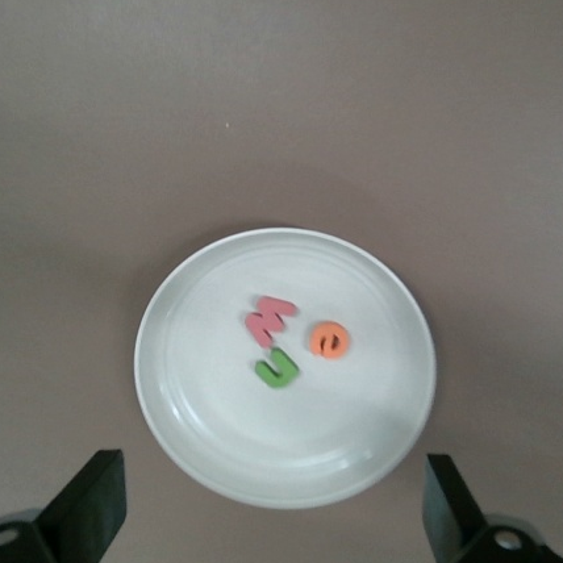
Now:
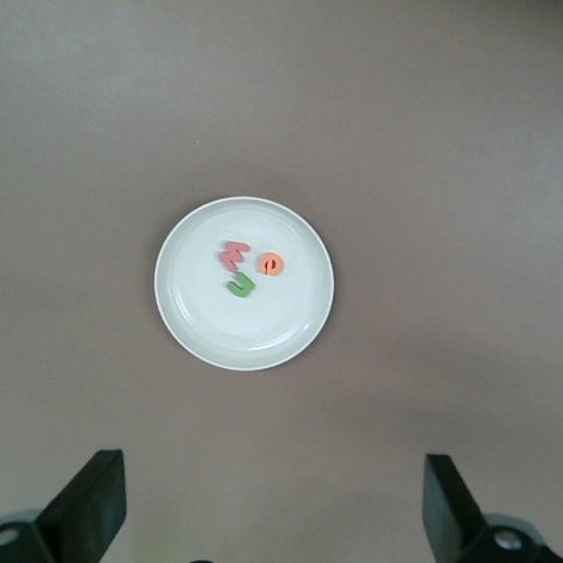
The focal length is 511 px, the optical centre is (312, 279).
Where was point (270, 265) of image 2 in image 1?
[329, 342]
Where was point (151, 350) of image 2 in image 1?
[130, 453]
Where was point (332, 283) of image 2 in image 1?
[430, 379]
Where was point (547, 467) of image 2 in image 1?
out of view
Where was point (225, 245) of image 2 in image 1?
[257, 302]
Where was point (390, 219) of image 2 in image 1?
[537, 278]
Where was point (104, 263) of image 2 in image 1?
[61, 315]
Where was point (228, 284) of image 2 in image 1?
[257, 366]
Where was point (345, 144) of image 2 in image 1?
[476, 146]
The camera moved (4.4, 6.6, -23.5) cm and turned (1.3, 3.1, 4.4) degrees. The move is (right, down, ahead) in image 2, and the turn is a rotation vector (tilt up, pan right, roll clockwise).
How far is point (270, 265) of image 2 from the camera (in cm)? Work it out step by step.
Match in image 1: (329, 342)
Lens distortion: small
Without the rotation = (329, 342) rotated by (-1.3, -3.1, -4.4) degrees = (307, 353)
Parallax in y = 353 − 265 = 88 px
Pixels from centre = 353 − 279 = 74 px
Depth = (focal length × move down − pixels from centre × move ahead) ÷ parallax = (511 × 6.6 − 74 × (-23.5)) ÷ 88 = (3372.6 − (-1739)) ÷ 88 = 5111.6 ÷ 88 = 58.1 cm
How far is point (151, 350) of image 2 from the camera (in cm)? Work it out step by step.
Match in image 1: (130, 453)
Lens distortion: small
Without the rotation = (130, 453) rotated by (-1.3, -3.1, -4.4) degrees = (111, 485)
Parallax in y = 485 − 350 = 135 px
Pixels from centre = 485 − 279 = 206 px
Depth = (focal length × move down − pixels from centre × move ahead) ÷ parallax = (511 × 6.6 − 206 × (-23.5)) ÷ 135 = (3372.6 − (-4841)) ÷ 135 = 8213.6 ÷ 135 = 60.8 cm
